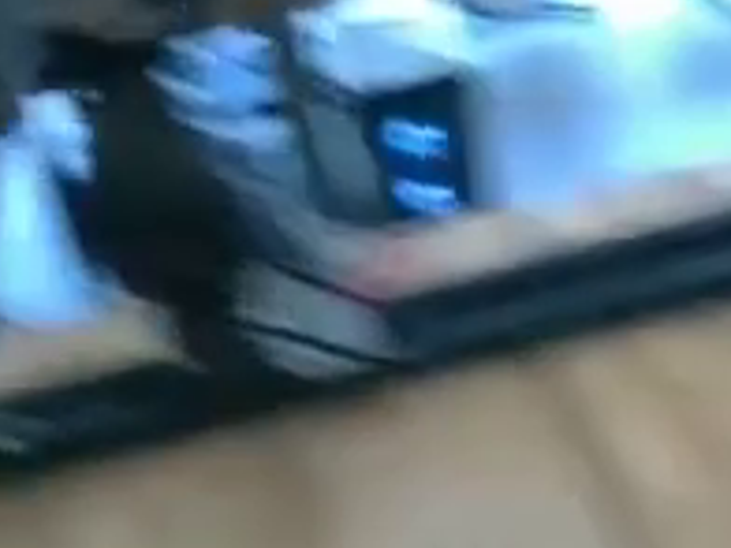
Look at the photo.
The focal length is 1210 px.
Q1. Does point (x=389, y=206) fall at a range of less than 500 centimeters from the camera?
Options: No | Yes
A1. Yes

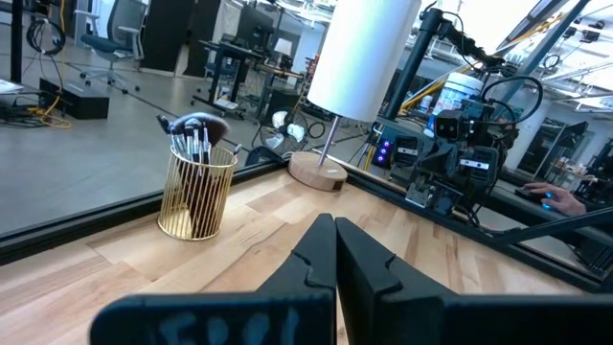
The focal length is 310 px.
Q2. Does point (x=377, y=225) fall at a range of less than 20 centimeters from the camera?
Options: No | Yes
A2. No

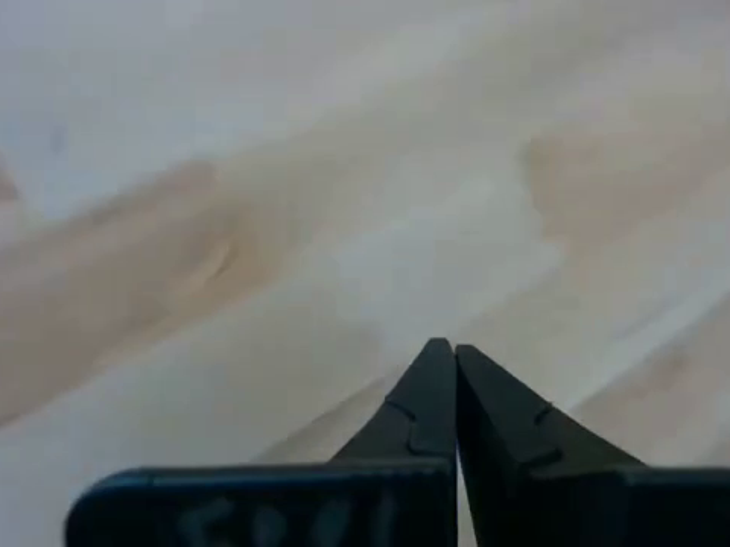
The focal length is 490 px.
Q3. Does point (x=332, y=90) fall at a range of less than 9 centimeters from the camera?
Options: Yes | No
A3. No

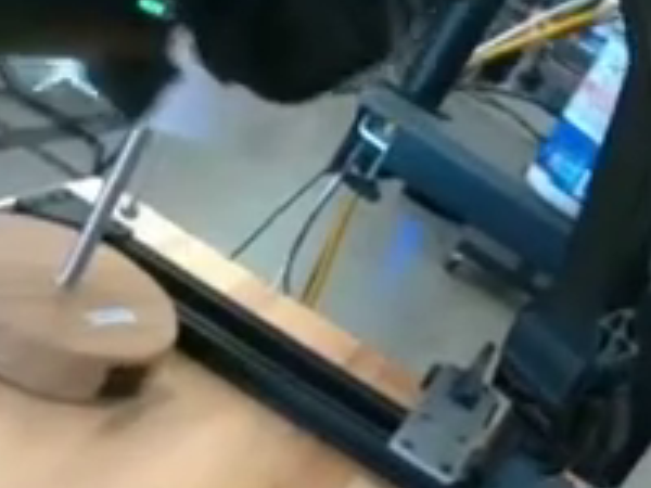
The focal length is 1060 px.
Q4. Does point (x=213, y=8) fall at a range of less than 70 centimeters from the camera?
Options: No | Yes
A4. Yes

